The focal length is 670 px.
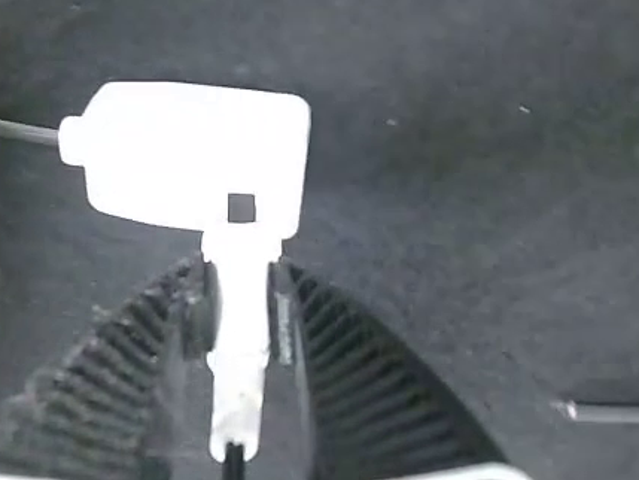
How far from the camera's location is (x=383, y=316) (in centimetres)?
19.7

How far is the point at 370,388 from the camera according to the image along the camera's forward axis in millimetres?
98

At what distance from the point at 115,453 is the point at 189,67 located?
0.093 meters

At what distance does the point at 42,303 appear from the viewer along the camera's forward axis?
19.6cm

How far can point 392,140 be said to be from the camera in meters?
0.162

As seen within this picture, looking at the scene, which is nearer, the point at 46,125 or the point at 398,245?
the point at 46,125

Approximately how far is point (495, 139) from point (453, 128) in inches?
0.41

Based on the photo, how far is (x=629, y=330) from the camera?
199 mm

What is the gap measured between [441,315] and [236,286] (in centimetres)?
8.4

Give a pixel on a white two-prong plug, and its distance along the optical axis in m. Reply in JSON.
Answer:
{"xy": [240, 333], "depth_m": 0.126}

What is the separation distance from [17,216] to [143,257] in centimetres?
3.5

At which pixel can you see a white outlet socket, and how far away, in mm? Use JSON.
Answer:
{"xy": [191, 155], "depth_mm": 144}

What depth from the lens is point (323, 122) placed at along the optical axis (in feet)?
0.522

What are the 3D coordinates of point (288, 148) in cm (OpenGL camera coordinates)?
(-0.7, 1.9, -14.3)

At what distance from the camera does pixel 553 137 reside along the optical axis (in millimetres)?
161

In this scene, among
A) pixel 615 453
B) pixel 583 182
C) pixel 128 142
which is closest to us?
pixel 128 142

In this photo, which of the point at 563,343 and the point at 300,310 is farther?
the point at 563,343

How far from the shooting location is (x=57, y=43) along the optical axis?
0.482 ft

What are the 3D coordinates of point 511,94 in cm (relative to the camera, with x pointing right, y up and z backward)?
(4.3, 3.3, -15.4)
